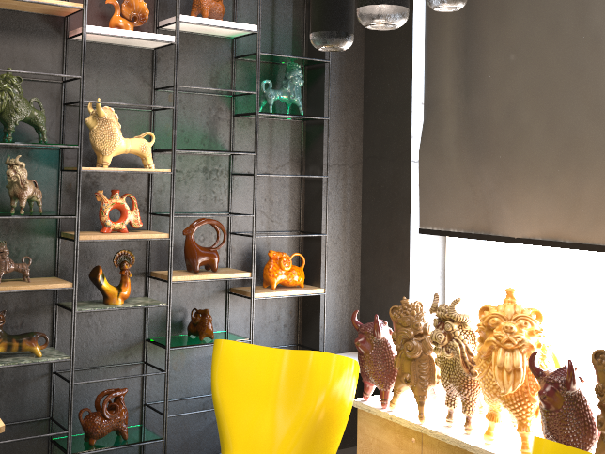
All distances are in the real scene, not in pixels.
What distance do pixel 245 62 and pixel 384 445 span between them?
87.1 inches

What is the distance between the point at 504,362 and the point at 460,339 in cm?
33

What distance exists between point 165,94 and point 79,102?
0.65m

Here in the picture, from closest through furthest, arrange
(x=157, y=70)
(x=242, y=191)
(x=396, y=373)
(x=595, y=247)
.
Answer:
(x=595, y=247), (x=396, y=373), (x=157, y=70), (x=242, y=191)

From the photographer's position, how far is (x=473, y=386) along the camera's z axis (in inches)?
143

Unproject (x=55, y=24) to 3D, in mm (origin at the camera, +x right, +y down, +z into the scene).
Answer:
(-1254, -1022, 4111)

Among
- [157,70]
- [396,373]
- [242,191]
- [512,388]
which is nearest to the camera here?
[512,388]

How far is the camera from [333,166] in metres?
4.95

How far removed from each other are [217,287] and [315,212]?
2.40 feet

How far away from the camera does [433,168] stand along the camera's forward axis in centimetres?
457

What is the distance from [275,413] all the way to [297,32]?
240cm

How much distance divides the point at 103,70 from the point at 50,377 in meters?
1.58

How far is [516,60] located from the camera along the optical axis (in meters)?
4.06

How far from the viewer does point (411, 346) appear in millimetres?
3786

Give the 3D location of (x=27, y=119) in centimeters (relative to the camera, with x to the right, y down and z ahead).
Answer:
(-130, -51, 388)

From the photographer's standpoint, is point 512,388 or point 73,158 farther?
point 73,158

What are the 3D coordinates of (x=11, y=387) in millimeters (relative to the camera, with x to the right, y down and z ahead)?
(-1417, 776, 4137)

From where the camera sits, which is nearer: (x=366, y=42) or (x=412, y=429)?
(x=412, y=429)

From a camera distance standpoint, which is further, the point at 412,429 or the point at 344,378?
the point at 412,429

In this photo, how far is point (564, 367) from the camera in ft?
10.4

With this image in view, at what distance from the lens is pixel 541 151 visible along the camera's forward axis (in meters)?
3.95

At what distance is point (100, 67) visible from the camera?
4266 millimetres

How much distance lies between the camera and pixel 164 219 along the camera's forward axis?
14.9 feet
